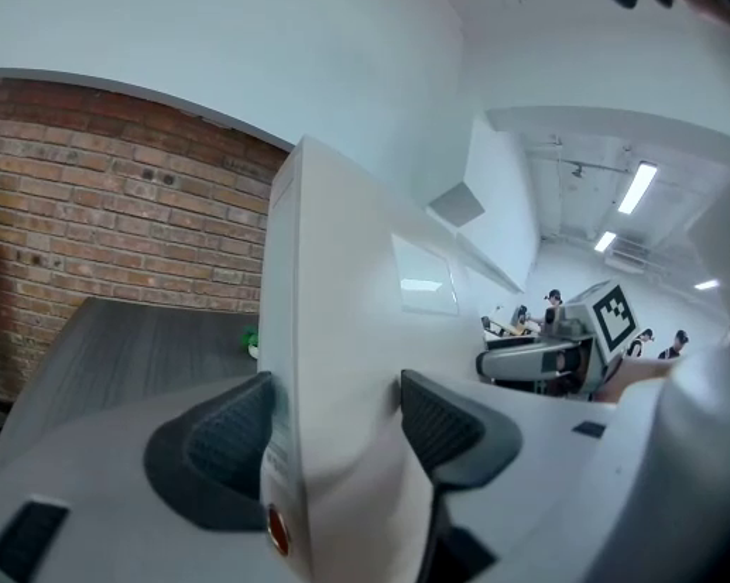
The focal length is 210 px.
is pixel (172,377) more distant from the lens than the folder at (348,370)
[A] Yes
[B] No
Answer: [A]
